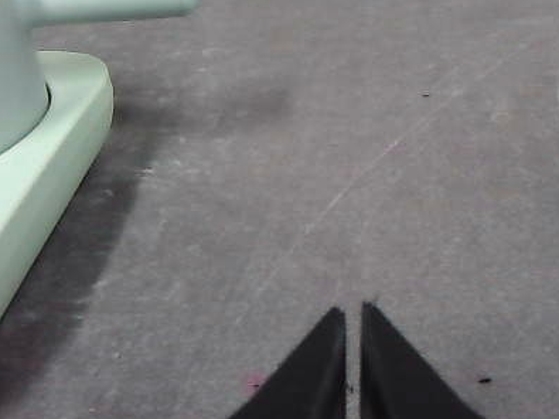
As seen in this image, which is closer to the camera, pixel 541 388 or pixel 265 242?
pixel 541 388

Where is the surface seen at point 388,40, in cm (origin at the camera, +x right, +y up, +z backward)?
(9.1, 14.3, -52.5)

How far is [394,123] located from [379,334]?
32.0 cm

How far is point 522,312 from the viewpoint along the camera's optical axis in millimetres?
272

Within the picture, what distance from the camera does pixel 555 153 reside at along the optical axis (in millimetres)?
368

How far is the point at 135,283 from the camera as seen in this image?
313mm

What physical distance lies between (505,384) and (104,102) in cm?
25.6

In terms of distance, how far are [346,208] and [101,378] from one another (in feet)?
0.481

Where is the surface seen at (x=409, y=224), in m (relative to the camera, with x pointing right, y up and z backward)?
(0.068, -0.008, -0.328)

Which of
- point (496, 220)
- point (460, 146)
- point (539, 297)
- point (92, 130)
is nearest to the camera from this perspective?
point (539, 297)

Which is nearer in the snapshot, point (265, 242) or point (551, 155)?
point (265, 242)

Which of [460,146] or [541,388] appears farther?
[460,146]

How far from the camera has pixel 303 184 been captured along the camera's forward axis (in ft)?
1.199

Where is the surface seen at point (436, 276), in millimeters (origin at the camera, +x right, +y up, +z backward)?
(74, -32, -296)

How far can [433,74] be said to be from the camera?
0.466 metres

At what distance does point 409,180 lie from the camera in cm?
36.0

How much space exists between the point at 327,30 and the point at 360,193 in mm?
248

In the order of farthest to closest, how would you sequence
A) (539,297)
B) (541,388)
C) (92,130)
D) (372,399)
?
(92,130), (539,297), (541,388), (372,399)

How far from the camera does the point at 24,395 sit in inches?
10.50

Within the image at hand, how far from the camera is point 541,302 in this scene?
0.275 m

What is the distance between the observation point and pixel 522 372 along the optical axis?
0.813 ft

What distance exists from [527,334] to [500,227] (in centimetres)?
7.2

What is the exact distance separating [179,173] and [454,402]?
316 mm
